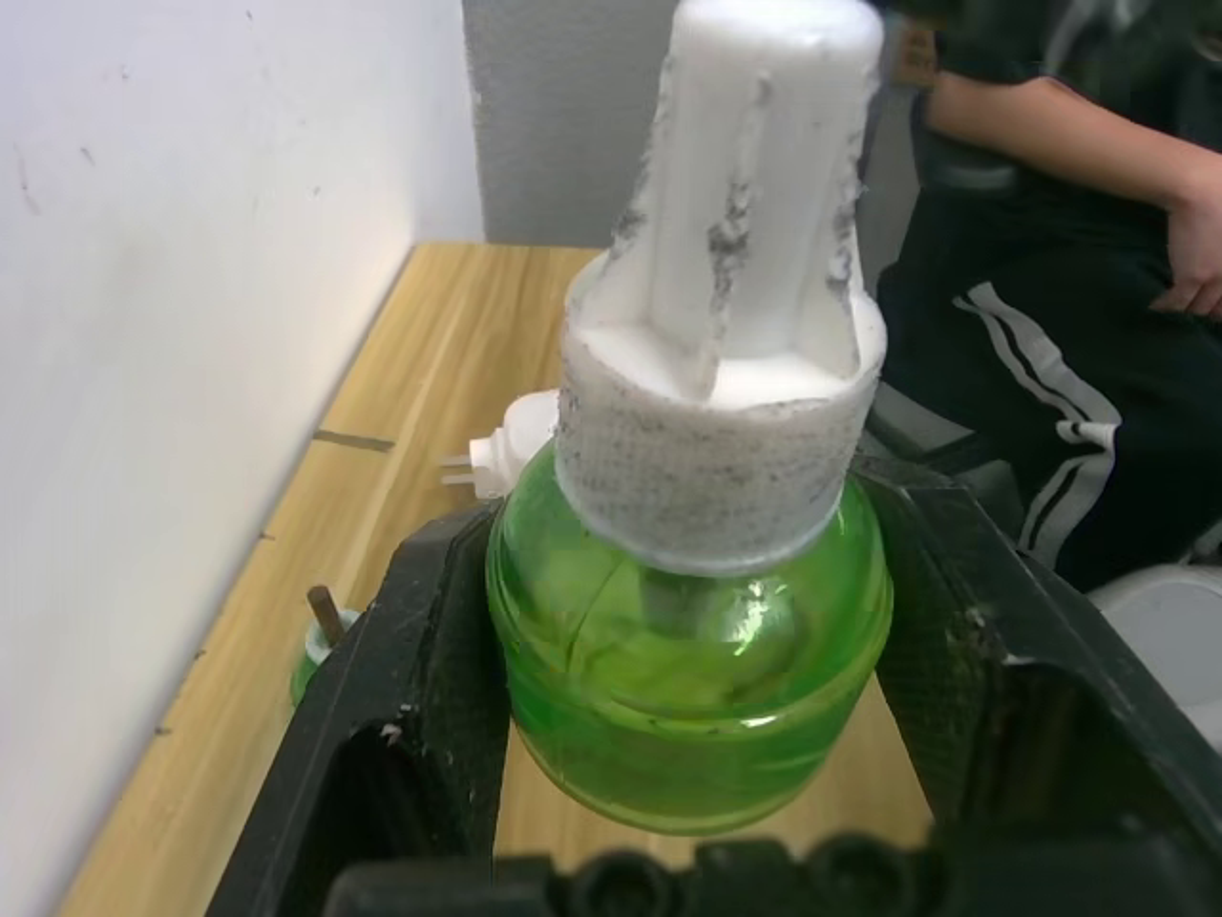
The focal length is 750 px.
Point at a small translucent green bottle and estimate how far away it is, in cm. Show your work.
Position in the image: (680, 702)
Opposite edges: (497, 626), (871, 669)
Size in pixels = √((871 − 497)² + (669 − 626)²) = 376 px
Physical size ≈ 3.6 cm
Depth = focal length × physical size / size in pixels = 750 × 3.6 / 376 = 7.2 cm
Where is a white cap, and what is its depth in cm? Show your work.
Position in the image: (722, 344)
Opposite edges: (578, 278), (863, 291)
Size in pixels = √((863 − 578)² + (291 − 278)²) = 285 px
Physical size ≈ 2.4 cm
Depth = focal length × physical size / size in pixels = 750 × 2.4 / 285 = 6.3 cm
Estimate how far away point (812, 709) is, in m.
0.070
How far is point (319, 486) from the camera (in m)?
0.355
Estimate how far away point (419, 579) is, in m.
0.073
